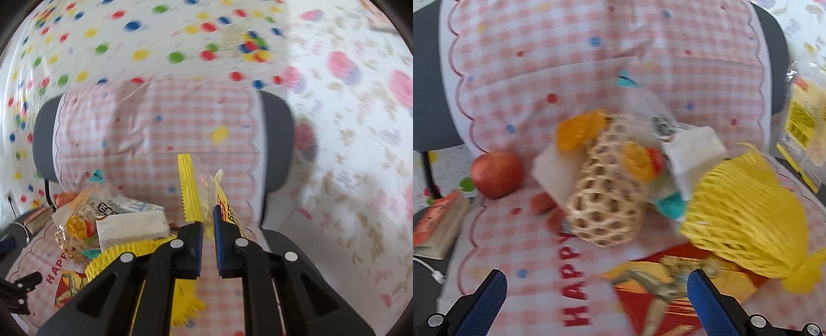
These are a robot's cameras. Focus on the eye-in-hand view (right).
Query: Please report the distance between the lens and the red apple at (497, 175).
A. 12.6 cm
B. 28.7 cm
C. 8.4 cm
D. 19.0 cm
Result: B.
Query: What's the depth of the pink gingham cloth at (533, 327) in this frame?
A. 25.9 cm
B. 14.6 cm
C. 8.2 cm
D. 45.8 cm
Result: B.
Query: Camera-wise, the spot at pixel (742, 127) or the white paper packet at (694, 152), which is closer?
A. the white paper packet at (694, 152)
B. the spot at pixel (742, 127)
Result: A.
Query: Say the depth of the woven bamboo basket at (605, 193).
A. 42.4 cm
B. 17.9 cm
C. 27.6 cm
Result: B.
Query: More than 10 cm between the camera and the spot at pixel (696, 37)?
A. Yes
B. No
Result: A.
